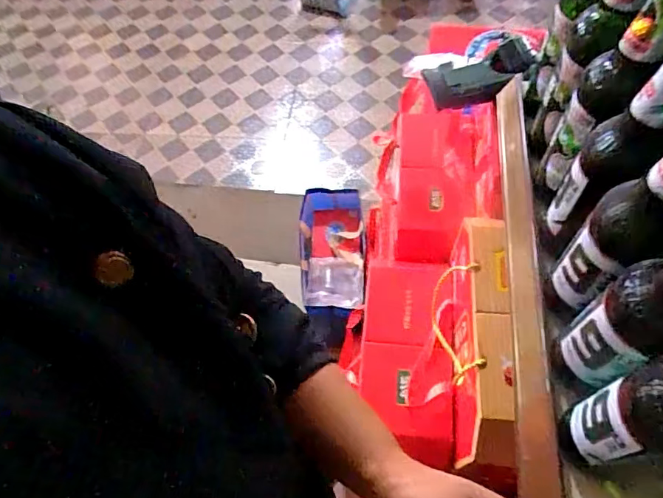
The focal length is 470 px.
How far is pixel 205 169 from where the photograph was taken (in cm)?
192.5

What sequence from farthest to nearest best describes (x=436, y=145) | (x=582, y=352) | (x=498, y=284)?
(x=436, y=145)
(x=498, y=284)
(x=582, y=352)

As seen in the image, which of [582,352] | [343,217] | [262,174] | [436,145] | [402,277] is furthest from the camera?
[262,174]

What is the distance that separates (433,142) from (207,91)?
1.71m

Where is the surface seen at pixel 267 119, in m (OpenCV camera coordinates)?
(-0.281, -0.569, 2.080)

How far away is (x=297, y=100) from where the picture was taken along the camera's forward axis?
83.40 inches

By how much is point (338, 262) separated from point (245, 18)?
1908 millimetres

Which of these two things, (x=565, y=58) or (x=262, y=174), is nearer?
(x=565, y=58)

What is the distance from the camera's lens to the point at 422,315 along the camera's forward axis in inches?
30.04

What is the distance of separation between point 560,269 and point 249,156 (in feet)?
5.35

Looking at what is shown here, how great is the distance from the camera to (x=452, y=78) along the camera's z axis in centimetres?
77.1

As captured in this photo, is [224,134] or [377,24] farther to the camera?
[377,24]

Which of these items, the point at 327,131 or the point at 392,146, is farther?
the point at 327,131

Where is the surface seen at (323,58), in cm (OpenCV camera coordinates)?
(-3.7, -92.3, 229.0)

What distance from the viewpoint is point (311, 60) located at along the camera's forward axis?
2.29m

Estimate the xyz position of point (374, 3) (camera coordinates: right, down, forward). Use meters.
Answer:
(0.227, -1.289, 2.485)

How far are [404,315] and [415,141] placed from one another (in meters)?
0.40

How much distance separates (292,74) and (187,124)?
565 mm

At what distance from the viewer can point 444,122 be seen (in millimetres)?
968

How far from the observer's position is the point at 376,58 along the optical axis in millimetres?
2098

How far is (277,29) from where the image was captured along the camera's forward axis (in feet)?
7.96

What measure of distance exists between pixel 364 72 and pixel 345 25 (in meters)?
0.44

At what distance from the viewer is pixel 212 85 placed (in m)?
2.35
